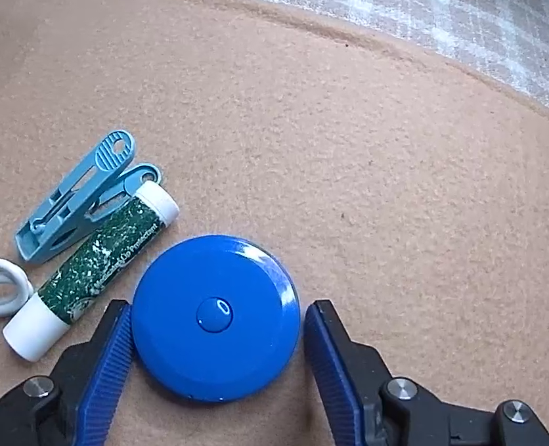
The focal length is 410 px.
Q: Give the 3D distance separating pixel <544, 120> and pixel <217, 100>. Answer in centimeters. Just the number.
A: 16.9
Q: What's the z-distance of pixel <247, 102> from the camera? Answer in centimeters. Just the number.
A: 15.8
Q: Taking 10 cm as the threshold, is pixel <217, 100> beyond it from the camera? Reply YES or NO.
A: YES.
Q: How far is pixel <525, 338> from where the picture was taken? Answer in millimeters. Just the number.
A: 134
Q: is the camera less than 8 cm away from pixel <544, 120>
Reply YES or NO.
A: NO.
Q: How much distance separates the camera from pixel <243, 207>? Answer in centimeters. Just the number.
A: 14.1
